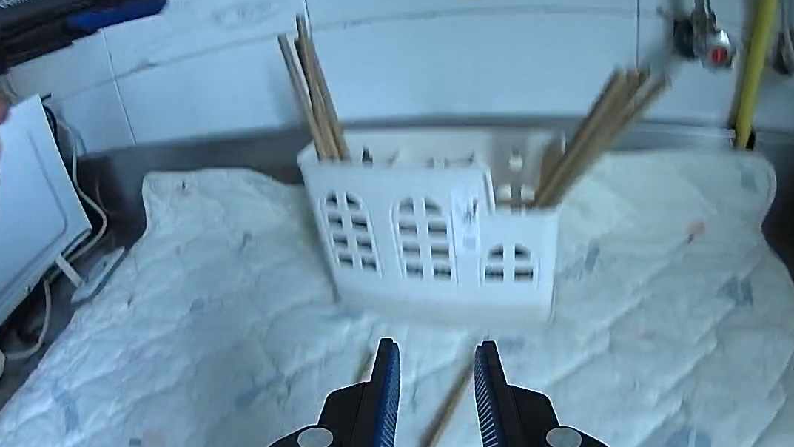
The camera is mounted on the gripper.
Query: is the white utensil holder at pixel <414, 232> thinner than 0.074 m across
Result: no
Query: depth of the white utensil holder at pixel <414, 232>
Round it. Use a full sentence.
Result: The white utensil holder at pixel <414, 232> sits 0.33 m from the camera.
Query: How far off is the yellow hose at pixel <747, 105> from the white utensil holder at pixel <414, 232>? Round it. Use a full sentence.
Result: Going straight from the white utensil holder at pixel <414, 232> to the yellow hose at pixel <747, 105> covers 0.36 m.
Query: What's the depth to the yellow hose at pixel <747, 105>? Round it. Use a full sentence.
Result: Looking through the camera, the yellow hose at pixel <747, 105> is about 0.37 m away.
